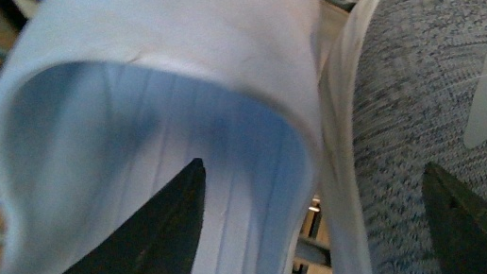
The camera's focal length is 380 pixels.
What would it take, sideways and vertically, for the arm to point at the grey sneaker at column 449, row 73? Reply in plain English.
Needs 4.5 cm to the right and 1.3 cm up to point at the grey sneaker at column 449, row 73.

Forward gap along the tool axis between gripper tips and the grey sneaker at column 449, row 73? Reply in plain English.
That'd be 3.2 cm.

